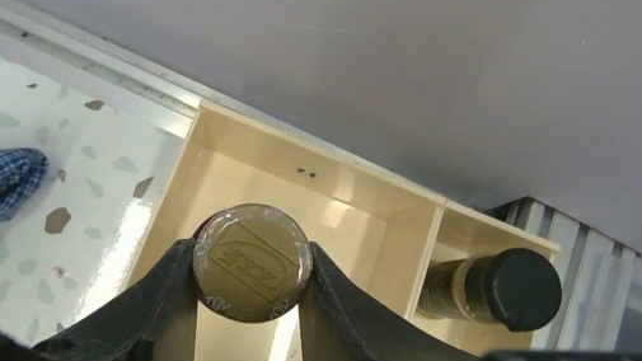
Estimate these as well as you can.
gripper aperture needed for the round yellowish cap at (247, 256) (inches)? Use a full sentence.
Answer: The round yellowish cap at (247, 256) measures 1.2 inches across.
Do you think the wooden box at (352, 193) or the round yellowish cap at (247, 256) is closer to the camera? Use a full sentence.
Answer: Comparing how far the wooden box at (352, 193) and the round yellowish cap at (247, 256) are from the camera, the nearer is the round yellowish cap.
